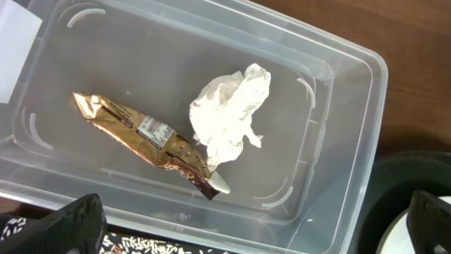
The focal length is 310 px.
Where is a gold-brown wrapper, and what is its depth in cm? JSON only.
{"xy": [145, 135], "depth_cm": 29.8}
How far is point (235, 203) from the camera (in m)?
0.337
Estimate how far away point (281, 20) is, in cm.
26.7
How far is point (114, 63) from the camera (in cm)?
32.2
